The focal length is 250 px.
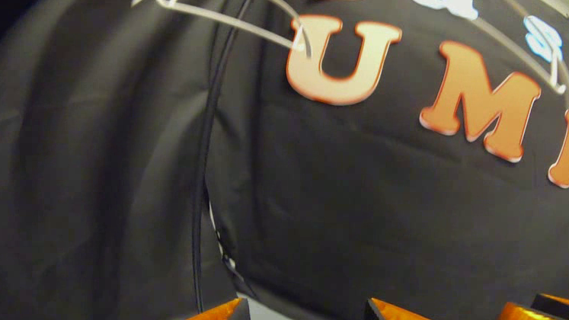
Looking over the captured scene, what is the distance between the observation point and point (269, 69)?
68.0 centimetres

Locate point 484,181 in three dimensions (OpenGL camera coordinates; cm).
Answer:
(53.0, -4.7, -48.9)

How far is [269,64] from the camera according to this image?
677 millimetres

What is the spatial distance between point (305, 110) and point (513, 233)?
773 millimetres

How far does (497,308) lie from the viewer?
1.615ft

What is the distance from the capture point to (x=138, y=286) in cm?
57.3

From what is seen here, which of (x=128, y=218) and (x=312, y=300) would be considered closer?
(x=128, y=218)

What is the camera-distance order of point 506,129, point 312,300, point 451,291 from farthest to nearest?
point 312,300
point 451,291
point 506,129

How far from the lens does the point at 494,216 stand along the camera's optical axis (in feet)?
1.59

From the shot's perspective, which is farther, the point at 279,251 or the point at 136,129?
the point at 279,251

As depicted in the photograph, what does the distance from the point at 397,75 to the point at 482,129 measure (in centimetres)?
27.3

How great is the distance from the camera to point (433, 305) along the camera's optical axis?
0.60 meters

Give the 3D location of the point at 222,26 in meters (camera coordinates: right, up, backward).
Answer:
(-0.223, 0.522, -0.696)

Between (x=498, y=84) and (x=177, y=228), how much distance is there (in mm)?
1060

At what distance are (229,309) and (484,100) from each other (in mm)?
694

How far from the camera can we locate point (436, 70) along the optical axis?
19.30 inches

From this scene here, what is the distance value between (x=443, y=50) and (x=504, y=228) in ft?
1.98

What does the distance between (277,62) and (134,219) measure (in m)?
0.64

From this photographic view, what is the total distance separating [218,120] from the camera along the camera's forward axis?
0.76m

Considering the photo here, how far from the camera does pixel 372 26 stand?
1.720 ft

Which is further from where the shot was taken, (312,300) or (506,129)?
(312,300)

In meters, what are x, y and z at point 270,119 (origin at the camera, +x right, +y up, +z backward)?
(-0.042, 0.138, -0.714)

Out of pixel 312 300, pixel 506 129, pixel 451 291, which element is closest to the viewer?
pixel 506 129
